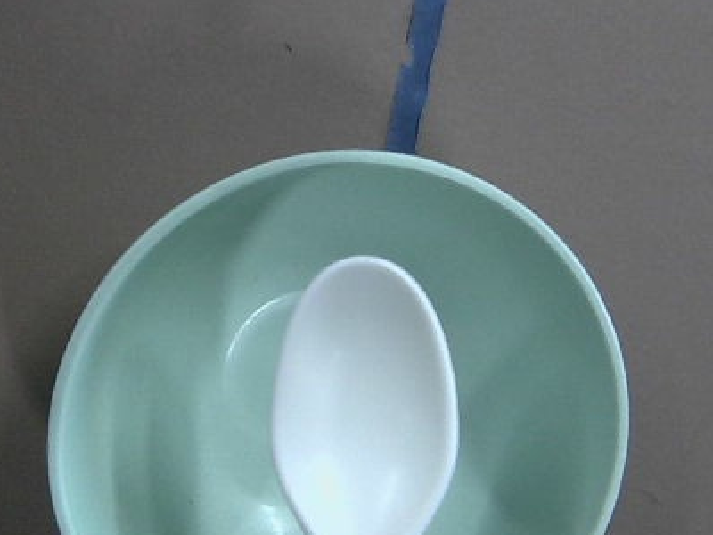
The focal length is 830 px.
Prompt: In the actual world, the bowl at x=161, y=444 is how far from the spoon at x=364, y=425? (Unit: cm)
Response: 7.6

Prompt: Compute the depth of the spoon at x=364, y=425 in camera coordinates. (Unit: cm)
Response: 16.5

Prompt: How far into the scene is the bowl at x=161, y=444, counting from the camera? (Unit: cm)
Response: 21.7

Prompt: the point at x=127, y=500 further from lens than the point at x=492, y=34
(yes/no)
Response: no

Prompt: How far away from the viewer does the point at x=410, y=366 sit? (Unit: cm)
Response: 17.0

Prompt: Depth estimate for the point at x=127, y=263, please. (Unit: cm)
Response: 17.4

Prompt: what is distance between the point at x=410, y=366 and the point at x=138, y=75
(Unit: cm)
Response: 11.4

